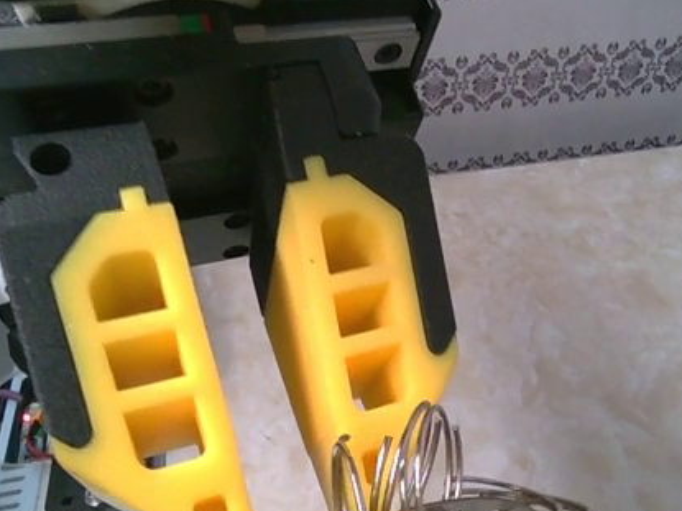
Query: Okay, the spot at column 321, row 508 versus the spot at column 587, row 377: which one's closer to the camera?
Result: The spot at column 321, row 508.
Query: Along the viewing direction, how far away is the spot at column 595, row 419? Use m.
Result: ~0.486 meters.
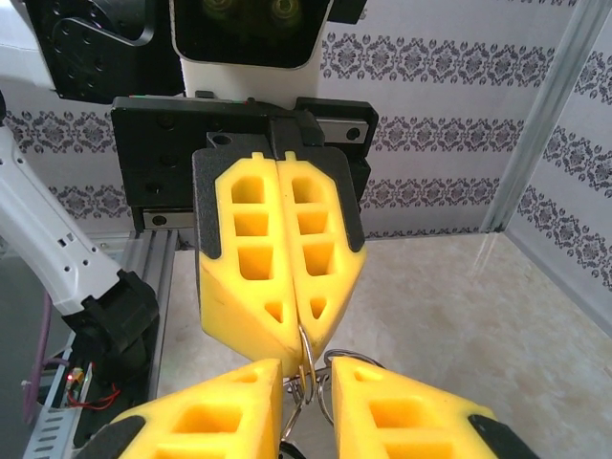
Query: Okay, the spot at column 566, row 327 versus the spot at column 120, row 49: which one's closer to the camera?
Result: The spot at column 120, row 49.
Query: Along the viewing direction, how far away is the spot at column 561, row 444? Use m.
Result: ~0.461 meters.
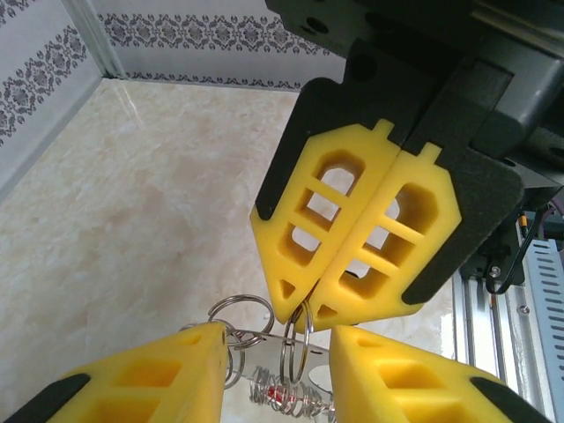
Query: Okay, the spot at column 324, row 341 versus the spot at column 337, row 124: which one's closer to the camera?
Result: The spot at column 337, row 124.
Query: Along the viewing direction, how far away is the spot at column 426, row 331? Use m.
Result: ~0.397 meters.
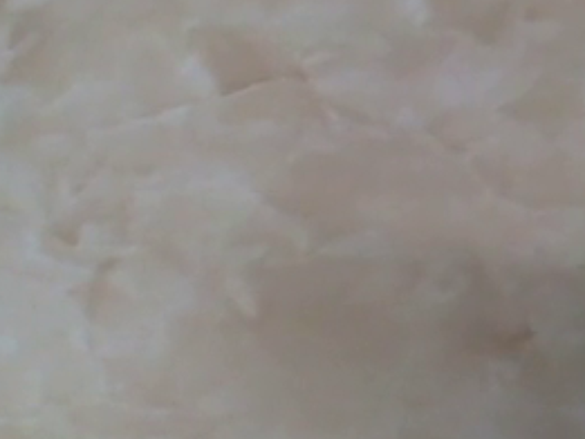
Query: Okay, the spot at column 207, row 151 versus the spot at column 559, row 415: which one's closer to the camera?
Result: The spot at column 559, row 415.
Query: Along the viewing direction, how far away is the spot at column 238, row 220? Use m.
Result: ~0.300 meters.
